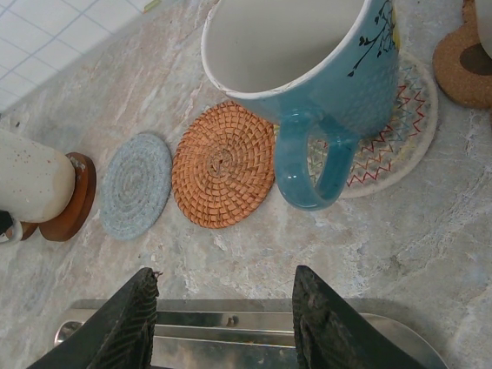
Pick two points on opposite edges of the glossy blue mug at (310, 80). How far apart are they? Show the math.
Actual size: about 9.1 cm
Edges: (210, 80), (397, 80)
Size in the image = 397 - 210 = 187 px
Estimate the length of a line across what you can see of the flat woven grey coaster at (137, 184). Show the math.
Actual size: about 10.8 cm
Edges: (119, 238), (154, 133)
Size in the image = sqrt((154 - 119)^2 + (238 - 133)^2) = 111 px
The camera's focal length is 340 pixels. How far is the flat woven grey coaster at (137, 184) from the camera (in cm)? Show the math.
Depth = focal length * actual size / size in the image = 340 * 10.8 / 111 = 33.1 cm
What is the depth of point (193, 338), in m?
0.25
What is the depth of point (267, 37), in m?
0.19
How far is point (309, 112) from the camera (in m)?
0.14
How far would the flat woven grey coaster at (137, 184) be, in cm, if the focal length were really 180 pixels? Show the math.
Depth = focal length * actual size / size in the image = 180 * 10.8 / 111 = 17.5 cm
